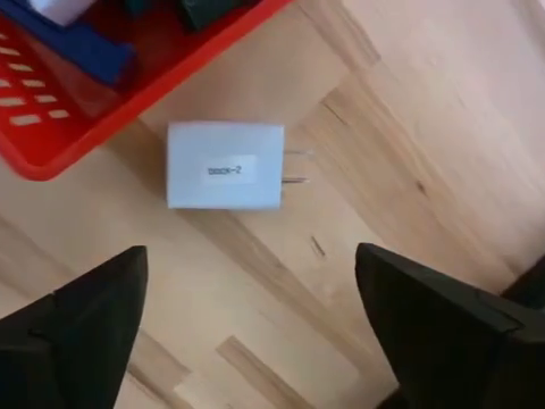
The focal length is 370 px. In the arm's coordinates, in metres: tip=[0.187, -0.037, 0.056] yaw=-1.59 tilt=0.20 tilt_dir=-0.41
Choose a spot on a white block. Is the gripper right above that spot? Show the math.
White block: pixel (225, 166)
Going straight down, the gripper lands at: (235, 213)
Offset right in the image: about -0.007 m
Offset up in the image: about 0.025 m
Image right, in the arm's axes = (cos(yaw), sin(yaw)) = (cos(-1.59), sin(-1.59)) = (-0.019, -1.000)
Image up, in the arm's axes = (-sin(yaw), cos(yaw)) = (1.000, -0.019)
Move = offset right * image right + offset up * image up = -0.007 * (-0.019, -1.000) + 0.025 * (1.000, -0.019) = (0.025, 0.007) m
Target = tip + move = (0.187, -0.037) + (0.025, 0.007) = (0.212, -0.030) m
Length of the move = sqrt(0.025^2 + 0.007^2) = 0.026 m
Lined up (within 0.02 m)? 0.026 >= 0.02, so no
